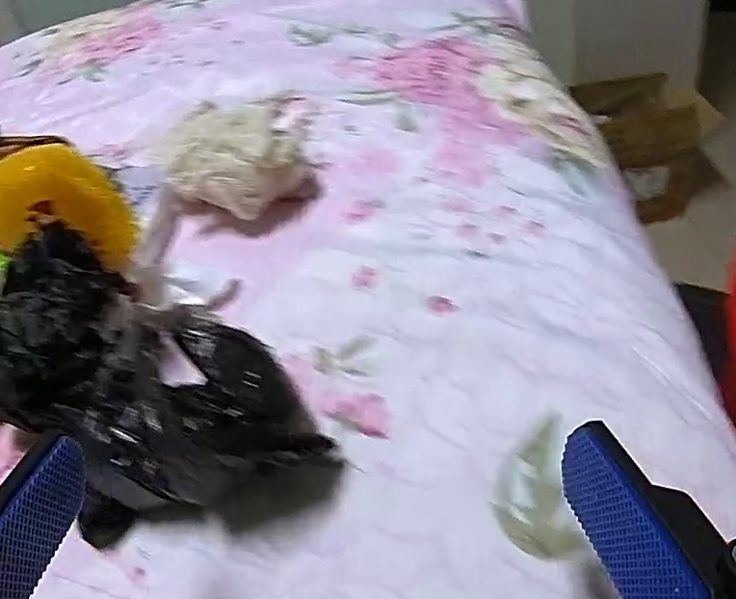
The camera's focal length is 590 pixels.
What's the camera's distance to pixel (x=455, y=176) in inches?
9.9 inches
Quick one: pixel (x=203, y=35) or pixel (x=17, y=174), which is farther out from the camera?
pixel (x=203, y=35)
Which object has the greater depth, pixel (x=572, y=539) or pixel (x=590, y=174)?
pixel (x=590, y=174)
Does the camera see pixel (x=282, y=197) at a greater distance than pixel (x=92, y=498)?
yes
Please determine how far apart pixel (x=572, y=539) and pixel (x=282, y=197) are. Measure in inches.
7.5 inches
